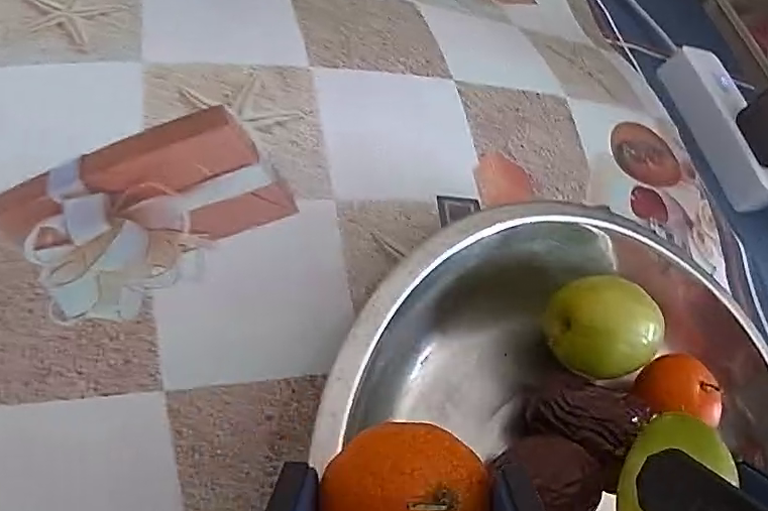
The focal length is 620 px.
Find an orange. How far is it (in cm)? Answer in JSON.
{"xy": [406, 491], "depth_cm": 10.3}
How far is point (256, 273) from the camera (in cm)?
19.2
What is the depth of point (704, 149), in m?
0.349
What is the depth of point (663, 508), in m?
0.143
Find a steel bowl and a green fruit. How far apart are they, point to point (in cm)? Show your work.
Steel bowl: at (445, 346), depth: about 20.9 cm
Green fruit: at (601, 323), depth: about 20.5 cm
Gap in the image plane: about 5.5 cm
Depth gap = 20.9 - 20.5 = 0.4 cm
Distance = sqrt(gap in the image plane^2 + depth gap^2) = sqrt(5.5^2 + 0.4^2) = 5.5 cm
